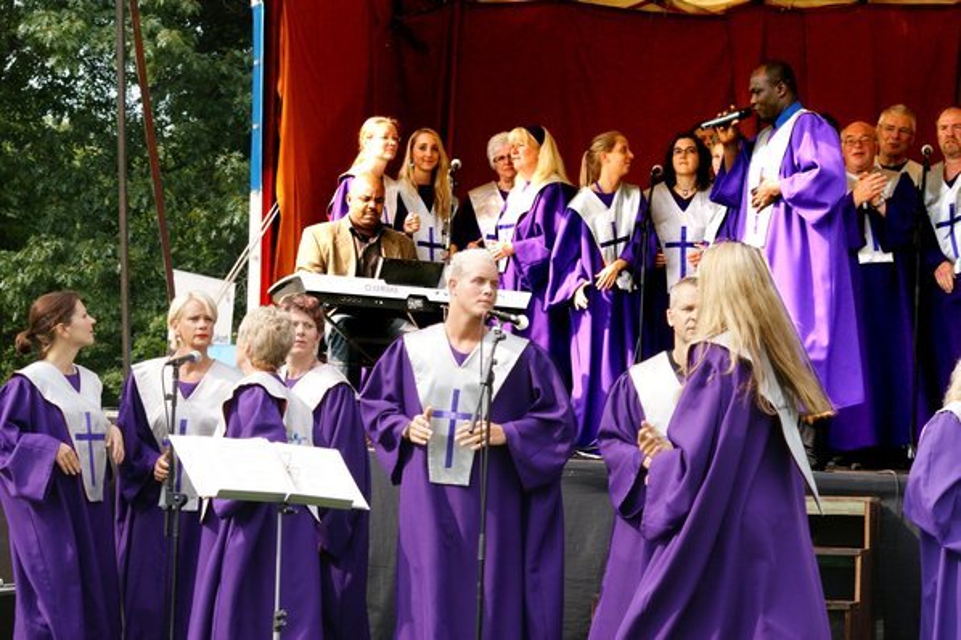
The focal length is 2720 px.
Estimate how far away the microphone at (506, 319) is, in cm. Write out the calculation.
Opposite edges: (489, 316), (529, 323)
Actual span across the line of sight ≈ 19.2 cm
Span in the image = √((529 - 489)² + (323 - 316)²) = 41 px
Depth = focal length · actual span / span in the image = 2720 · 19.2 / 41 = 1273.8 cm
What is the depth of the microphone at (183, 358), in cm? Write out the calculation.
Opposite edges: (164, 362), (202, 356)
Actual span across the line of sight ≈ 17.6 cm
Span in the image = √((202 - 164)² + (362 - 356)²) = 38 px
Depth = focal length · actual span / span in the image = 2720 · 17.6 / 38 = 1259.8 cm
